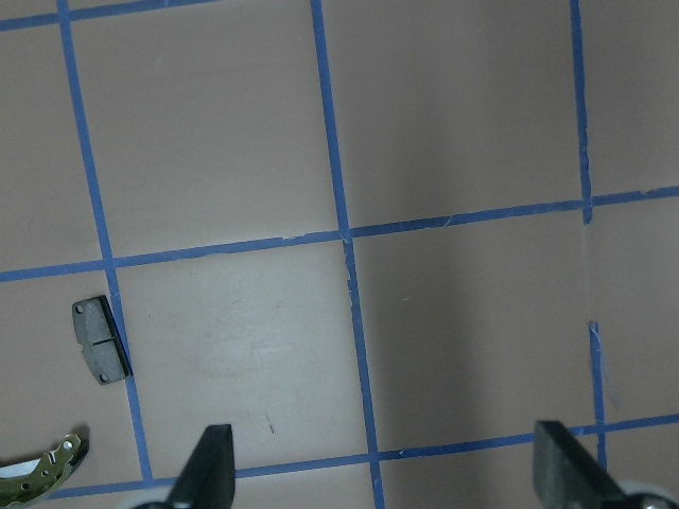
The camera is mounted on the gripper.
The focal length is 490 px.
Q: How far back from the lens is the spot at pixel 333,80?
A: I'd say 18.7 inches.
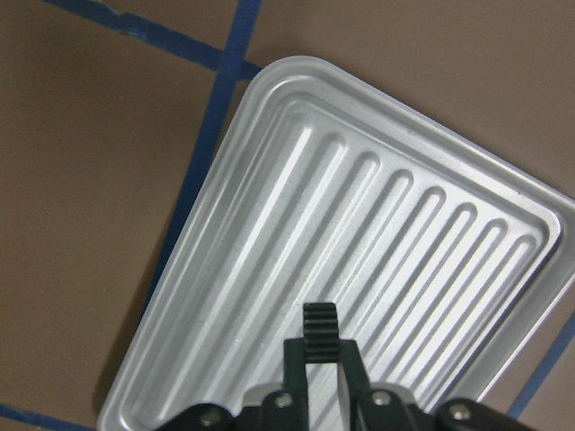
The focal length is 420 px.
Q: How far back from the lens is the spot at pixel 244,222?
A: I'd say 9.8 inches.
